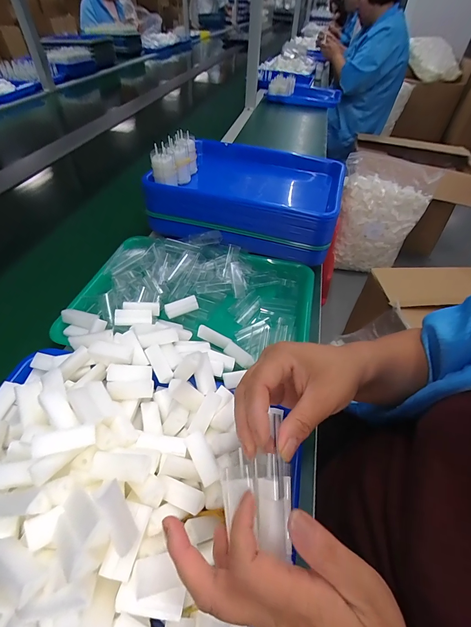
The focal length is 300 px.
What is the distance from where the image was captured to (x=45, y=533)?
21.6 cm

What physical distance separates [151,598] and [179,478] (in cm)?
8.1

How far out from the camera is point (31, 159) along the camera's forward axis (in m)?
1.482

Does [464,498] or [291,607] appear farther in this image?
[464,498]

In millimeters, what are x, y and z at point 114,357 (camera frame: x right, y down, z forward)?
(-134, 48, 333)

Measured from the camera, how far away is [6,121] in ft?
4.356

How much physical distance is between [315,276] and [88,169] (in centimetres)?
178.9

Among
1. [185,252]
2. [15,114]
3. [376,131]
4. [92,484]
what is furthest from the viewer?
[376,131]

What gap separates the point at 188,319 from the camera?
44.1 cm

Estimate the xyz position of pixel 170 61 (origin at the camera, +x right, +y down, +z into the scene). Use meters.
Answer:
(-0.458, -1.766, 2.119)

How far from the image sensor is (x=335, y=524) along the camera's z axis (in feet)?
1.060

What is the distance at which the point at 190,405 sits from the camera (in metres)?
0.323

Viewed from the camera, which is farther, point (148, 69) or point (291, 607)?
point (148, 69)

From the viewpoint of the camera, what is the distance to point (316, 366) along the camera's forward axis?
234 mm

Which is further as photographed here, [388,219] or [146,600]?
[388,219]

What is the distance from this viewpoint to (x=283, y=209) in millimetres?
460

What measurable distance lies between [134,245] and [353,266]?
1.425 m

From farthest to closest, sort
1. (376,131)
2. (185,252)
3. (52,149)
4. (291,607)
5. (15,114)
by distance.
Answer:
1. (376,131)
2. (52,149)
3. (15,114)
4. (185,252)
5. (291,607)

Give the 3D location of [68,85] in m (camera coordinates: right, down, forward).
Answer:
(-0.825, -1.131, 1.499)

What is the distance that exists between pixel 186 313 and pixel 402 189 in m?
1.453

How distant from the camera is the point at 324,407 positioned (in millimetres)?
222

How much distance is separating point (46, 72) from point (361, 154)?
1.420m

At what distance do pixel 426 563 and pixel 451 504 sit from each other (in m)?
0.041
